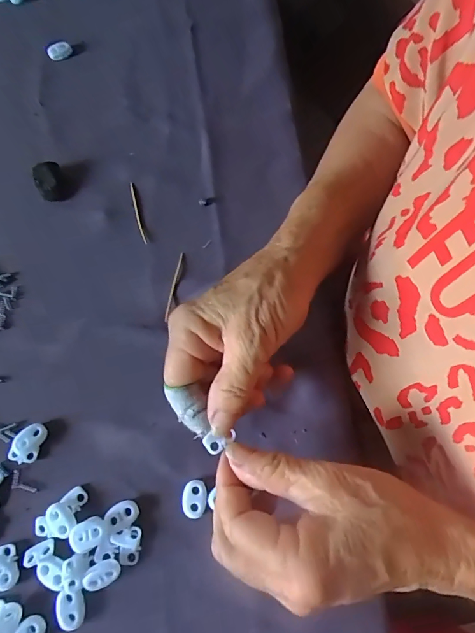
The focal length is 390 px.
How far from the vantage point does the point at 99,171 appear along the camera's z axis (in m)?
0.332

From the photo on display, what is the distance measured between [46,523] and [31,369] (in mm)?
103

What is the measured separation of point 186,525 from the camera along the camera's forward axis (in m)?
0.253

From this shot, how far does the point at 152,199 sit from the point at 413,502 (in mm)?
284

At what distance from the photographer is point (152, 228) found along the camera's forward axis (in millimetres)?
320

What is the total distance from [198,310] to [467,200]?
0.143 meters

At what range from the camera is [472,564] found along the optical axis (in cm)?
17.6

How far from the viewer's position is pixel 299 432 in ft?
0.917

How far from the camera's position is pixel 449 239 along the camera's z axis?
0.192m

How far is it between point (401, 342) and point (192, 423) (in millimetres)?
138

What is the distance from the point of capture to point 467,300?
19.3 cm

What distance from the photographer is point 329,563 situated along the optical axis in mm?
168

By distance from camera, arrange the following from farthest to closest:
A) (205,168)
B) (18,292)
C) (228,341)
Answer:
(205,168) > (18,292) > (228,341)

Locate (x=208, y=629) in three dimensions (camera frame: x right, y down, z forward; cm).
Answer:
(-1.7, 18.8, 23.4)

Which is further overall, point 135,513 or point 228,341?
point 135,513

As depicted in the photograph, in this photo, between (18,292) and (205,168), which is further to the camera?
(205,168)

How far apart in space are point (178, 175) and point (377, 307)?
0.668 ft

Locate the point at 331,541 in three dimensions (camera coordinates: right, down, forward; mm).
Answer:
(42, 101, 174)

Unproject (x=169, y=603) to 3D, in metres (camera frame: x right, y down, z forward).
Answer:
(-0.042, 0.176, 0.239)

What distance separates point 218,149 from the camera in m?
0.346

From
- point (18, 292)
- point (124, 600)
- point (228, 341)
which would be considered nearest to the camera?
point (228, 341)

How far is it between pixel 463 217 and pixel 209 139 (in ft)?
0.784

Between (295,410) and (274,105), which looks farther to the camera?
(274,105)
